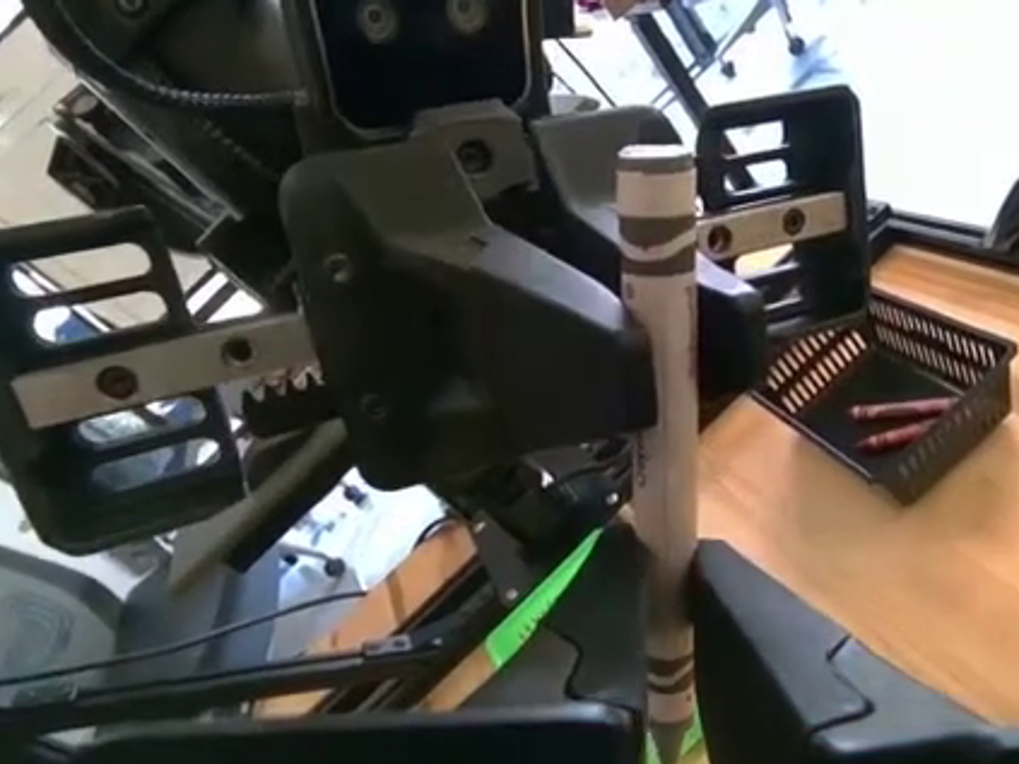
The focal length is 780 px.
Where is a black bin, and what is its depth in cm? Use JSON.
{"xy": [890, 357], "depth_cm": 55.3}
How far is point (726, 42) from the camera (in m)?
3.405
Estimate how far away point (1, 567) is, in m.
1.839
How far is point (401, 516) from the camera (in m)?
2.749
